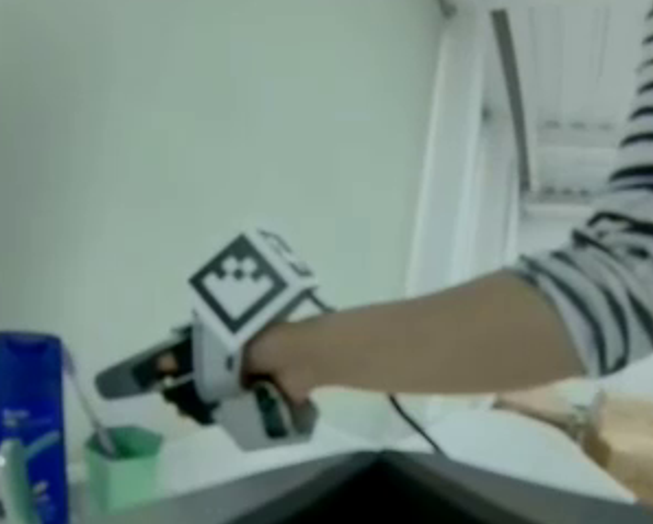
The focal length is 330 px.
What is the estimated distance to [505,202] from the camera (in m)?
2.085

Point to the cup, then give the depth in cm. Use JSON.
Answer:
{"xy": [121, 474], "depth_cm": 21.9}

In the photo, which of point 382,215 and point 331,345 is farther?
point 382,215

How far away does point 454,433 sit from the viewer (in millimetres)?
966

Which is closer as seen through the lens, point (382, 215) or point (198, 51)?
point (198, 51)

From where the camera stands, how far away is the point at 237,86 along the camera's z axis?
1.792ft

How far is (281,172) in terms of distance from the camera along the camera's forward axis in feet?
2.151

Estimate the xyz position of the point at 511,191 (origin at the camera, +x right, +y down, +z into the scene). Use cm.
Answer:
(148.2, -59.1, 240.5)

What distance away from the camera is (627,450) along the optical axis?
1065mm

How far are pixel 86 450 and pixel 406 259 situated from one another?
111.0cm

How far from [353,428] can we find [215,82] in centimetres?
98.4

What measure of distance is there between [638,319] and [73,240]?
57.0cm

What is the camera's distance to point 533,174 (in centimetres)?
267.7

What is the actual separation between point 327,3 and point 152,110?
0.532 metres

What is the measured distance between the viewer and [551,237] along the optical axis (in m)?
3.058

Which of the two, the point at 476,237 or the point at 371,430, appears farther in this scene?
the point at 476,237

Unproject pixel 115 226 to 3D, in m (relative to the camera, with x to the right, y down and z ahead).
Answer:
(-0.287, -0.050, 0.420)

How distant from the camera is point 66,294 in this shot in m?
0.372
